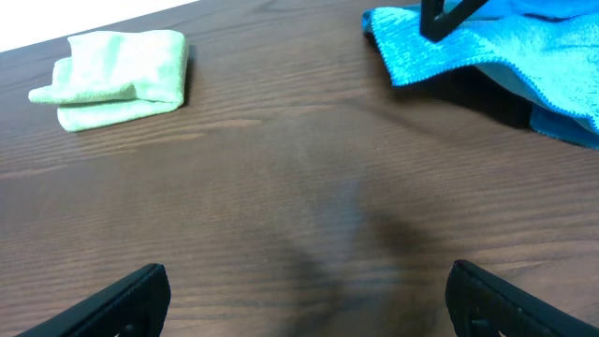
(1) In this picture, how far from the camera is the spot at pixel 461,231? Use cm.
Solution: 20.8
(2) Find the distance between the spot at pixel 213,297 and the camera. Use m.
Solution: 0.215
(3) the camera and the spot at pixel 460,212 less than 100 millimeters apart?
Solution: No.
